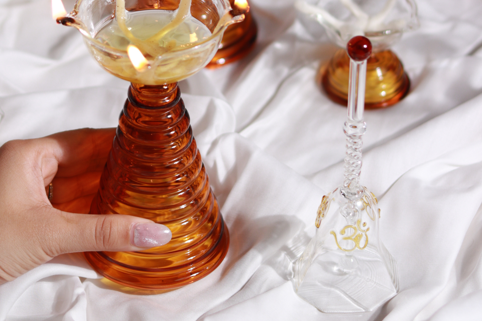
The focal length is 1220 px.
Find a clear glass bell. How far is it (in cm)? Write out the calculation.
Location: (349, 225)
Opposite edges: (343, 310), (361, 36)
Apparent span = √((361 − 343)² + (310 − 36)²) = 275 px
True span ≈ 14.4 cm
Depth = focal length × true span ÷ apparent span = 1220 × 14.4 ÷ 275 = 63.9 cm
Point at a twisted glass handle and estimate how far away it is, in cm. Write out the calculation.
Location: (355, 123)
Opposite edges: (349, 217), (360, 36)
Apparent span = √((360 − 349)² + (217 − 36)²) = 181 px
True span ≈ 9.0 cm
Depth = focal length × true span ÷ apparent span = 1220 × 9.0 ÷ 181 = 60.7 cm
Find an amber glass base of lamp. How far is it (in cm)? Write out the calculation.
Location: (161, 193)
Opposite edges: (149, 86), (169, 289)
Apparent span = √((169 − 149)² + (289 − 86)²) = 204 px
True span ≈ 10.7 cm
Depth = focal length × true span ÷ apparent span = 1220 × 10.7 ÷ 204 = 64.0 cm
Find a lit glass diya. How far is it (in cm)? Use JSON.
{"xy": [155, 113], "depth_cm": 62.9}
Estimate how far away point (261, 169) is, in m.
0.685
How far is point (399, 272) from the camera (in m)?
0.652
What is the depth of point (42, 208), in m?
0.632
